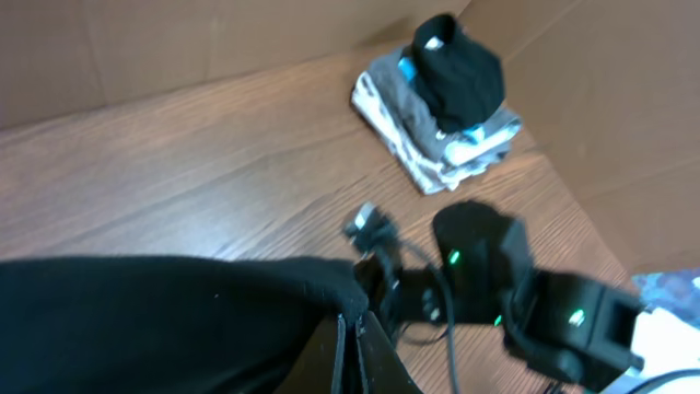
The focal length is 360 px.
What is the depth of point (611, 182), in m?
0.785
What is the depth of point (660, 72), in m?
0.642
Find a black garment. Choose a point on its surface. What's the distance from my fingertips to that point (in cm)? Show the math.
Where the fingertips would meet: at (347, 323), depth ≈ 9.5 cm
Black garment: at (461, 88), depth ≈ 62.2 cm
Forward = object depth - fingertip depth = 62.2 - 9.5 = 52.7 cm
Right of the fingertips ≈ 19.4 cm
Down from the fingertips ≈ -22.6 cm
Total distance = √(forward² + right² + down²) = √(52.7² + 19.4² + (-22.6)²) = 60.5 cm
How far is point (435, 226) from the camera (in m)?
0.297
